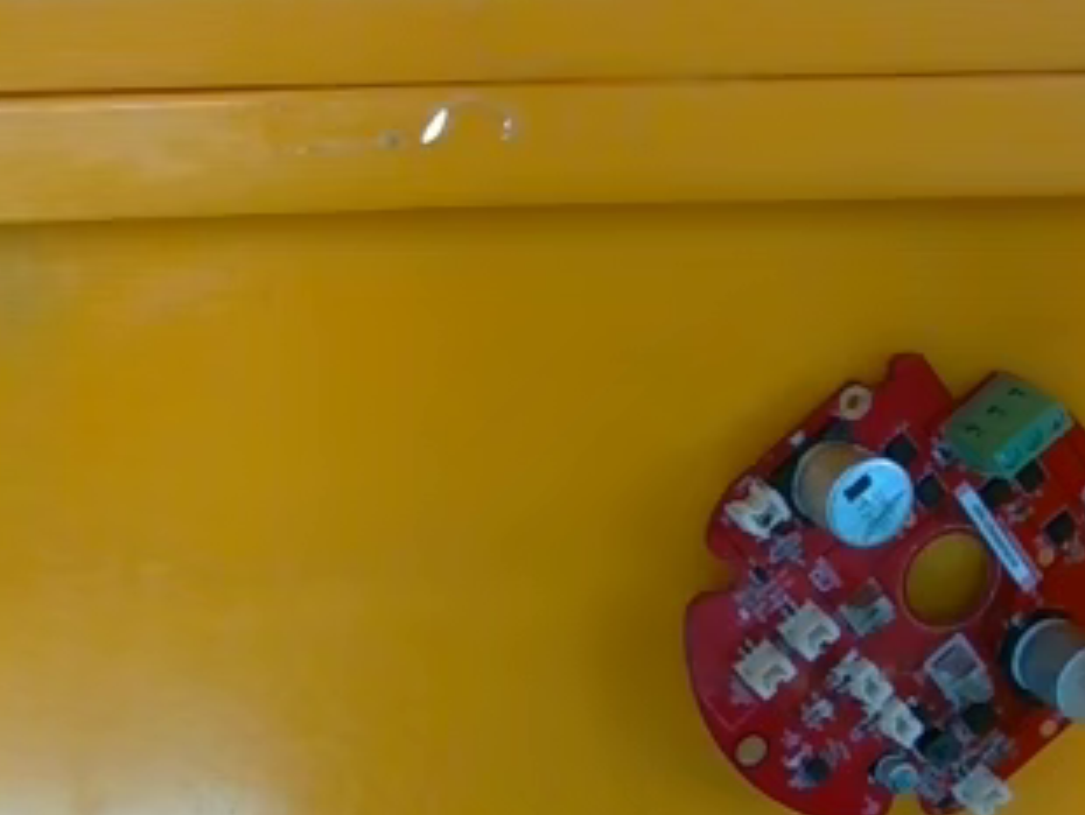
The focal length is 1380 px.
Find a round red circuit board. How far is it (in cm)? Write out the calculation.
Location: (813, 669)
Edge pixels: (783, 803), (1024, 385)
Size in the image = sqrt((1024 - 783)^2 + (803 - 385)^2) = 482 px
Physical size ≈ 9.1 cm
Depth = focal length * physical size / size in the image = 1380 * 9.1 / 482 = 26.1 cm
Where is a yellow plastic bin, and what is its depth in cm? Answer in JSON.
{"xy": [145, 404], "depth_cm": 24.8}
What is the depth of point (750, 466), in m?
0.250
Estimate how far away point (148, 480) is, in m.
0.254
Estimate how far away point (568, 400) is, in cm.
25.2
